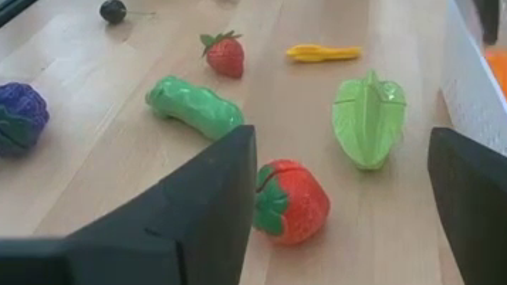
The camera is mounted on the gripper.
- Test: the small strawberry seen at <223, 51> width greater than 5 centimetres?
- no
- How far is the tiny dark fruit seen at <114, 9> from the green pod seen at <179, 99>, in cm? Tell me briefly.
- That's roughly 18.6 centimetres.
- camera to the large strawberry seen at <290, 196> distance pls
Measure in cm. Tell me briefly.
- 24.6 centimetres.
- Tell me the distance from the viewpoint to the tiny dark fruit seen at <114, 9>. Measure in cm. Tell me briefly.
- It's roughly 46.6 centimetres from the lens.
